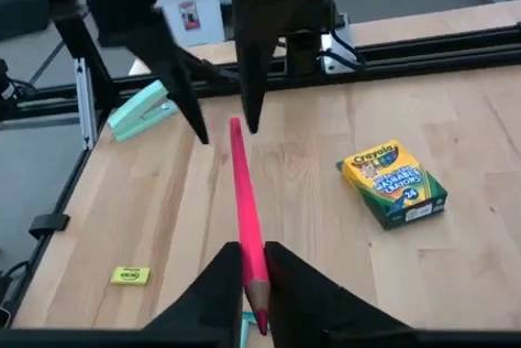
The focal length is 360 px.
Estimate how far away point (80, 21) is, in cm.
55.8
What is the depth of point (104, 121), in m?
0.657
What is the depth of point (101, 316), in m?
0.409
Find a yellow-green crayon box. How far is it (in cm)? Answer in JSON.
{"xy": [403, 194], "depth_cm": 38.8}
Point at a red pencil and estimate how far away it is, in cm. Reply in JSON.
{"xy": [256, 284], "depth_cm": 9.0}
